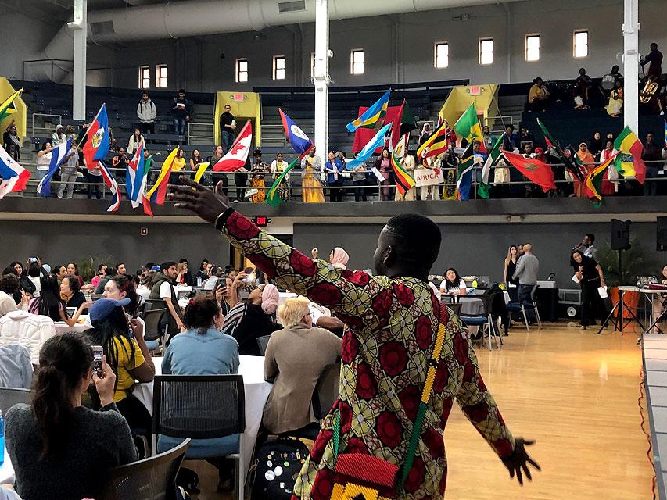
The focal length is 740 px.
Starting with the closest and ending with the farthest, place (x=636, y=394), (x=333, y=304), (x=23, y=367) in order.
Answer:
(x=333, y=304) < (x=23, y=367) < (x=636, y=394)

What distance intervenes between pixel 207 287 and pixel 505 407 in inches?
269

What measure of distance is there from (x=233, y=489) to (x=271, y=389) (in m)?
0.70

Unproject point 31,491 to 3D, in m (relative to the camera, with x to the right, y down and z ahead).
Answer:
(-1.04, 0.83, 2.53)

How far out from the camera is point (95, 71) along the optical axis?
2583 cm

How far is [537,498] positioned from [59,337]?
3178mm

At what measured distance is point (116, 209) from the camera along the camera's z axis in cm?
1779

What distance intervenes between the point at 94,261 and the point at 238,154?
7.92m

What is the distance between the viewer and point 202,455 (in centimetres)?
423

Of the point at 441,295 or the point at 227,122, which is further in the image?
the point at 227,122

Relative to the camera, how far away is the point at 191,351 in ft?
15.0

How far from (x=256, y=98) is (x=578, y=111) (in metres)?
9.56

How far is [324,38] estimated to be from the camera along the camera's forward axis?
730 inches

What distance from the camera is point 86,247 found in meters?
20.2

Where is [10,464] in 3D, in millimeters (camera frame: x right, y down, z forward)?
(-1329, 883, 3015)

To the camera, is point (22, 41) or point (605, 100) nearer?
point (605, 100)

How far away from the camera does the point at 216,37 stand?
25.7m

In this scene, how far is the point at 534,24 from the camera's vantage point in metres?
22.3

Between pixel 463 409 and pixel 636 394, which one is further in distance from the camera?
pixel 636 394

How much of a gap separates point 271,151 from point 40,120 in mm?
6874

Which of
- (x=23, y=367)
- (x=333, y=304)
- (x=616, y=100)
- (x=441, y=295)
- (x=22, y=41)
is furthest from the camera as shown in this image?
(x=22, y=41)

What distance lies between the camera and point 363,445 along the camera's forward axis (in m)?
1.85

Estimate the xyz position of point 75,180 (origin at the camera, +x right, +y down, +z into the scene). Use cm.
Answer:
(-633, -172, 1799)
